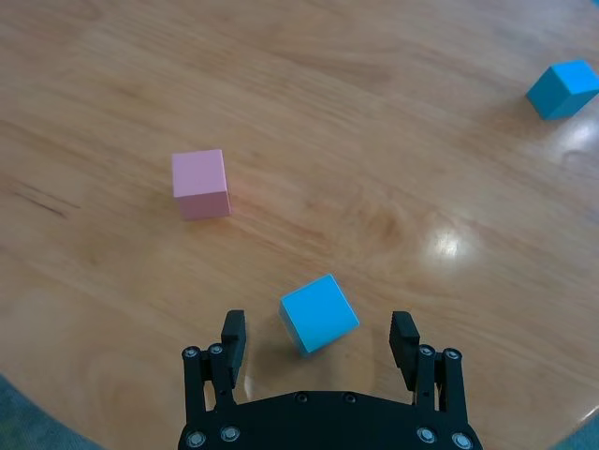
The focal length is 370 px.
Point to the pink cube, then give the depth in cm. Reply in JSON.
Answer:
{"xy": [200, 184], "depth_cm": 20.9}

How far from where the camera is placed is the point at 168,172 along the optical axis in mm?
246

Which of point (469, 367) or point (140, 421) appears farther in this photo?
point (469, 367)

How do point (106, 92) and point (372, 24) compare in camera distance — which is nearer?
point (106, 92)

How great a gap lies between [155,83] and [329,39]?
15.0 centimetres

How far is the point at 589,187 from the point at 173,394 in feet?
1.03

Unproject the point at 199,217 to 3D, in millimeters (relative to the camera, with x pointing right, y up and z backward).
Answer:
(-60, 7, -230)

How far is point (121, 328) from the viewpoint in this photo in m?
0.20

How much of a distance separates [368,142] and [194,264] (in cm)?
15.2

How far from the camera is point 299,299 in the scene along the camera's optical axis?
0.18 metres

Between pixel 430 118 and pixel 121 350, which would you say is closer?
pixel 121 350

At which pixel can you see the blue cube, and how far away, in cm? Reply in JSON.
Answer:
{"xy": [319, 312], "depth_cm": 18.2}

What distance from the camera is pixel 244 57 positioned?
297 mm

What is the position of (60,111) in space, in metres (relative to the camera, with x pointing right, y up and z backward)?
(-0.168, 0.084, -0.260)

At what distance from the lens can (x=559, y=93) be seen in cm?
27.7

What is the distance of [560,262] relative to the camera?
0.24m

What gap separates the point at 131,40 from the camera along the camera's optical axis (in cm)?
29.5

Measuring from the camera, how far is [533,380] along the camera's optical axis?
0.21 metres
